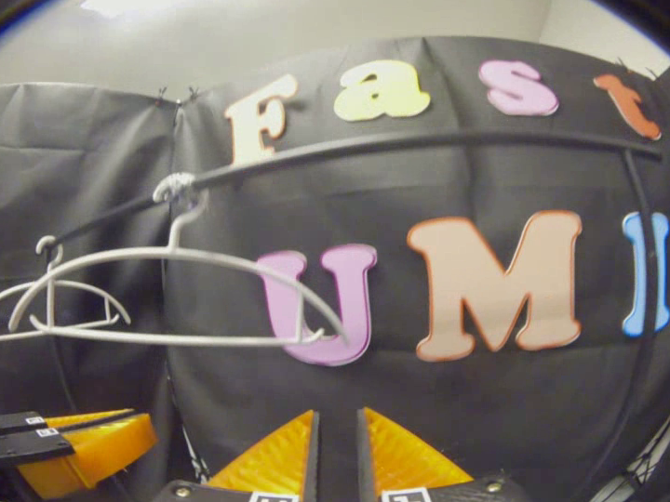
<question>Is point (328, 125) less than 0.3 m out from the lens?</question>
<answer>No.</answer>
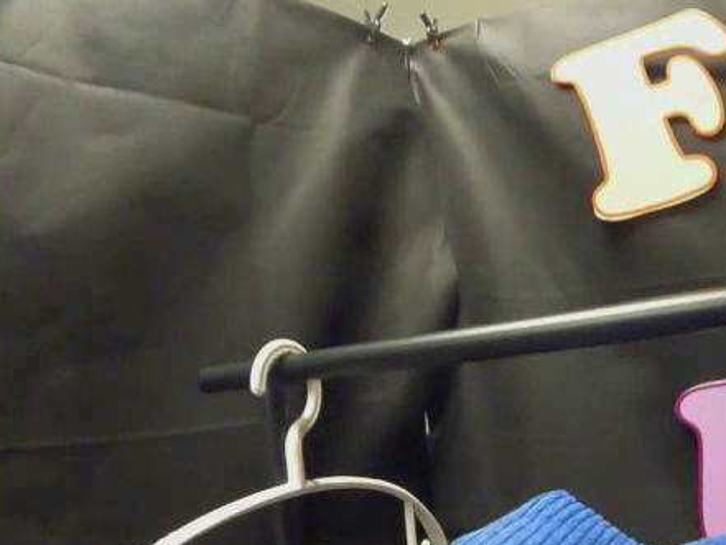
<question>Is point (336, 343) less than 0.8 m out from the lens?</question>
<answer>Yes.</answer>
